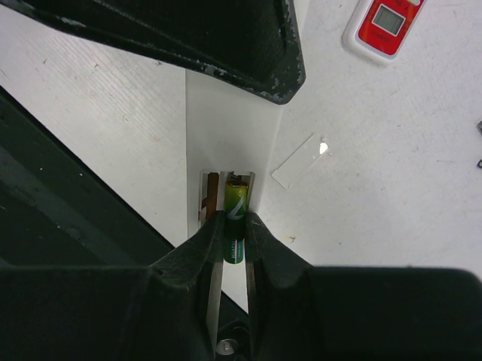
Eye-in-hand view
How far do the arm's fingertips sit from the green battery in centimeters? Roughly is fine. Answer: around 2 centimetres
